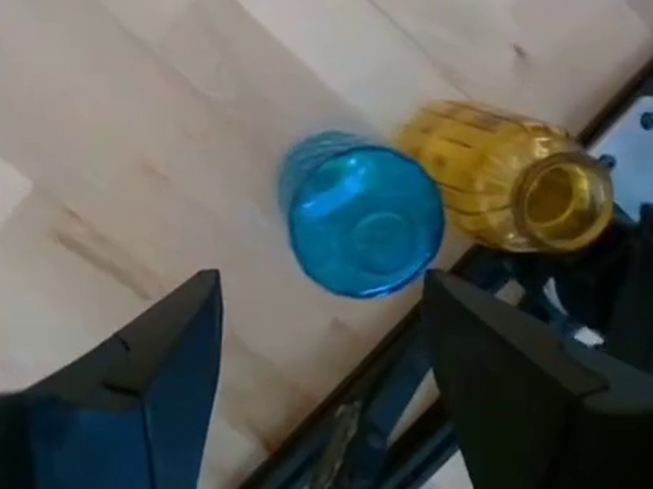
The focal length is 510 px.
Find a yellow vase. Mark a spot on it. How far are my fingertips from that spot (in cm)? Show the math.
Where the fingertips would meet: at (333, 295), depth: about 10.9 cm
Yellow vase: at (527, 189), depth: about 18.9 cm
Ahead = object depth - fingertip depth = 18.9 - 10.9 = 8.0 cm
Right of the fingertips: about 8.0 cm
Down from the fingertips: about -2.6 cm
Distance = sqrt(ahead^2 + right^2 + down^2) = sqrt(8.0^2 + 8.0^2 + (-2.6)^2) = 11.6 cm
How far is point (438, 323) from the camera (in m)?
0.110
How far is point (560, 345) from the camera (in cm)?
7.2
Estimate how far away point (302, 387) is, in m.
0.304
